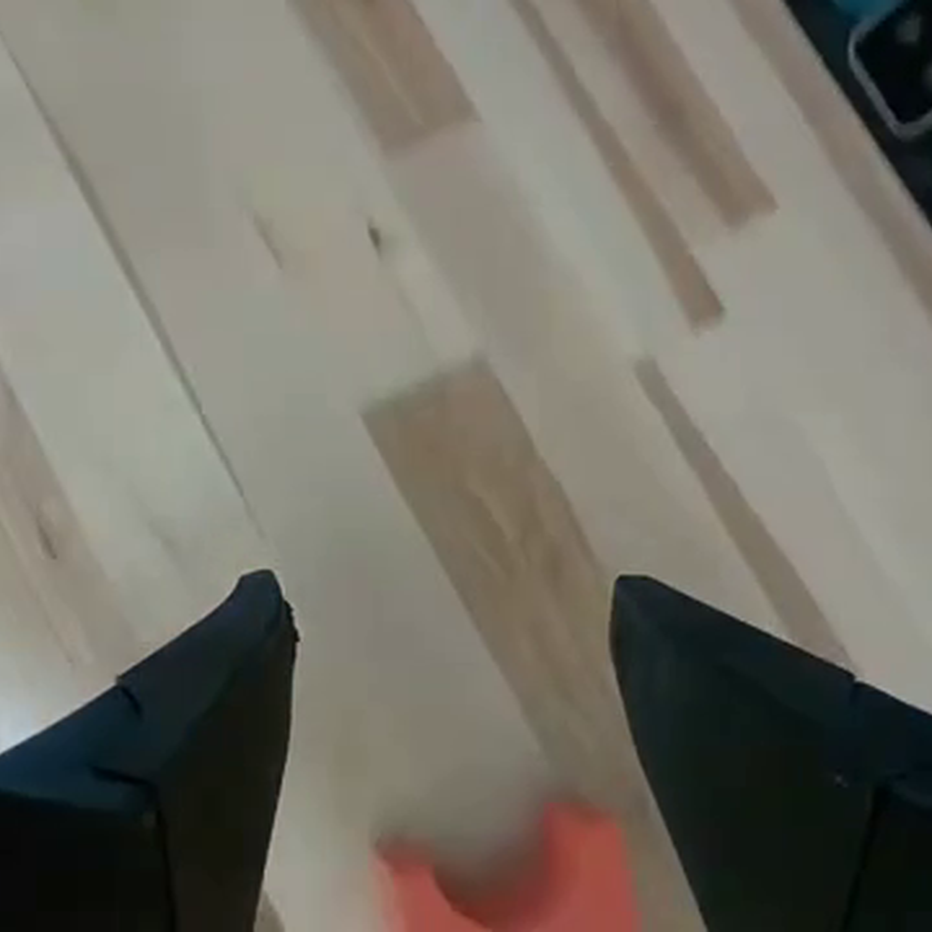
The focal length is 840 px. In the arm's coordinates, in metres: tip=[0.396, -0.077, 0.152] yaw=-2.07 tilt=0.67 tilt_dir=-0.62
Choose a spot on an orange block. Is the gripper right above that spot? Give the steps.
Orange block: pixel (570, 891)
Where the gripper would land: (366, 689)
Offset right in the image ≈ 0.051 m
Offset up in the image ≈ -0.052 m
Image right, in the arm's axes = (cos(yaw), sin(yaw)) = (cos(-2.07), sin(-2.07)) = (-0.479, -0.878)
Image up, in the arm's axes = (-sin(yaw), cos(yaw)) = (0.878, -0.479)
Move = offset right · image right + offset up · image up = 0.051 · (-0.479, -0.878) + (-0.052) · (0.878, -0.479) = (-0.070, -0.020) m
New position = tip + move = (0.396, -0.077) + (-0.070, -0.020) = (0.326, -0.097) m
Distance to move = √((-0.070)² + (-0.020)²) = 0.073 m
Lined up (within 0.02 m)? 0.073 ≥ 0.02, so no
